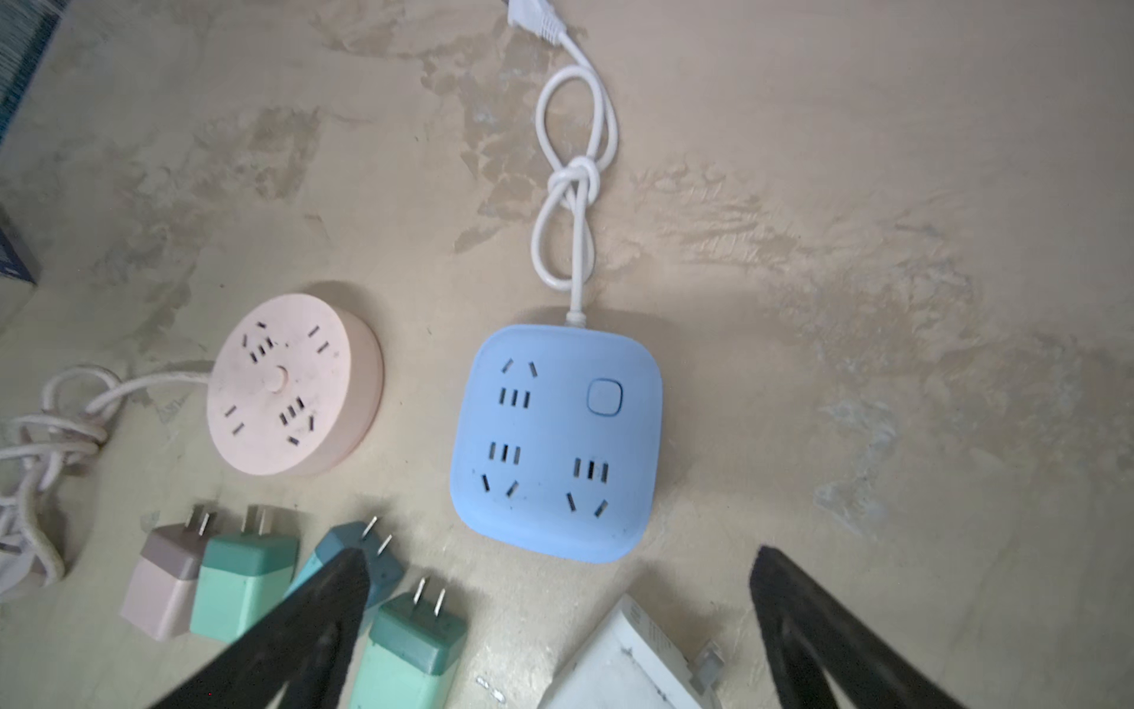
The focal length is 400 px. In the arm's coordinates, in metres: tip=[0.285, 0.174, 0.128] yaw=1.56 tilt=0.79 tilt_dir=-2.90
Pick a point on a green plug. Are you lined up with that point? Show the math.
Green plug: at (250, 559)
Spot straight below the gripper: (602, 533)
Error right in the image ≈ -0.192 m
Error up in the image ≈ -0.017 m
Image right, in the arm's axes = (cos(yaw), sin(yaw)) = (cos(1.56), sin(1.56)) = (0.011, 1.000)
Image up, in the arm's axes = (-sin(yaw), cos(yaw)) = (-1.000, 0.011)
Move = error right × image right + error up × image up = -0.192 × (0.011, 1.000) + (-0.017) × (-1.000, 0.011) = (0.015, -0.192) m
Target = tip + move = (0.285, 0.174) + (0.015, -0.192) = (0.300, -0.018) m
Length of the move = √(0.015² + (-0.192)²) = 0.193 m
Lined up (within 0.02 m)? 0.193 ≥ 0.02, so no
